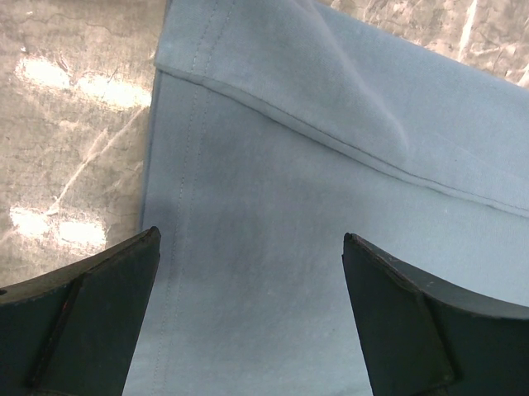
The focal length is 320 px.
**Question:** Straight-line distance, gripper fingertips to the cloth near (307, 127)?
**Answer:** Approx. 73 mm.

